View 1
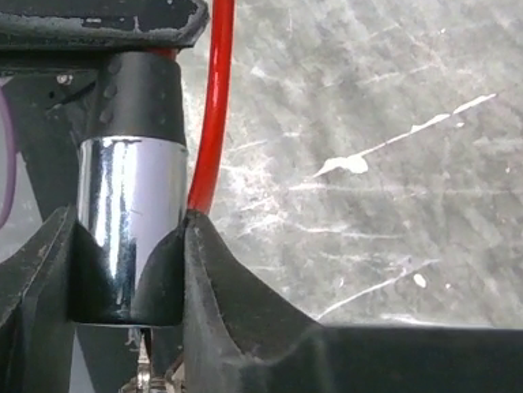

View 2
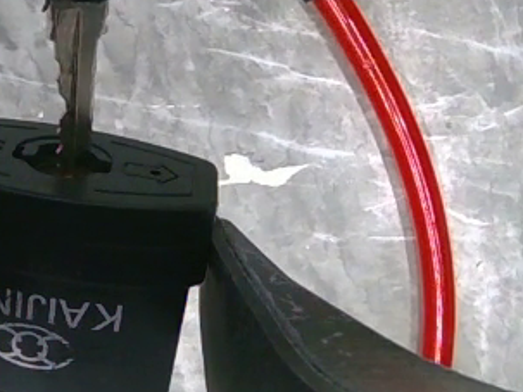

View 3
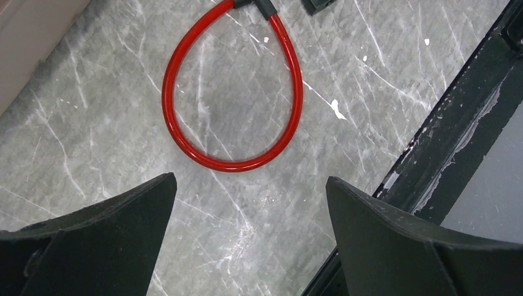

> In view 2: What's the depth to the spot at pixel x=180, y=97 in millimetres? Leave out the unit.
305
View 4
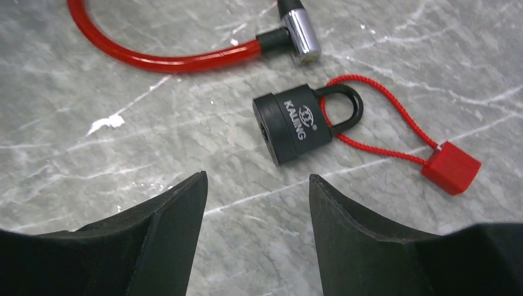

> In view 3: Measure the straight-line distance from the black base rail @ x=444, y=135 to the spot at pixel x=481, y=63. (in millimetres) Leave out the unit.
130
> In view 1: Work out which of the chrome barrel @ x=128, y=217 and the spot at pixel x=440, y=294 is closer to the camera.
chrome barrel @ x=128, y=217
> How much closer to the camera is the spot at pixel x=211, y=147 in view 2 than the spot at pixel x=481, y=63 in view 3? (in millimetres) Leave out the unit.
99
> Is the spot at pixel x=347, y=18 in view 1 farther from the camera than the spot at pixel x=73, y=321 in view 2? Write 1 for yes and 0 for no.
1
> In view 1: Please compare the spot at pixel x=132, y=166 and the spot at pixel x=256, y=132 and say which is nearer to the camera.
spot at pixel x=132, y=166
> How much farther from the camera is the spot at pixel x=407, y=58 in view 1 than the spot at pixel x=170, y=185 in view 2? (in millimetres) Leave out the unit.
261
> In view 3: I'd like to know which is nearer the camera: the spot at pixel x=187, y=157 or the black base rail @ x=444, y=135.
spot at pixel x=187, y=157
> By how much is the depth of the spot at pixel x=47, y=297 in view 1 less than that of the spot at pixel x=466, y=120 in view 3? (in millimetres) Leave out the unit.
326
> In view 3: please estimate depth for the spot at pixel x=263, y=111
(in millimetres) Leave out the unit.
346
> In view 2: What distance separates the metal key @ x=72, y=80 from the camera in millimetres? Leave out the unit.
125
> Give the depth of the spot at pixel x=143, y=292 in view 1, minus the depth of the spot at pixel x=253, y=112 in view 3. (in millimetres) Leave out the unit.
-222
